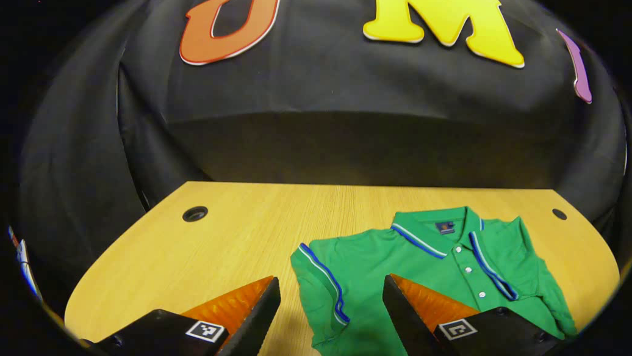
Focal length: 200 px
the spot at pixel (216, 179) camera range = 46.2 cm
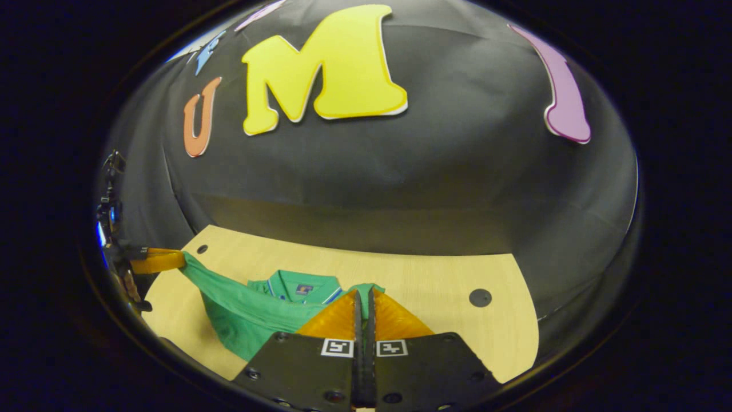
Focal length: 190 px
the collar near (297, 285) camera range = 36.2 cm
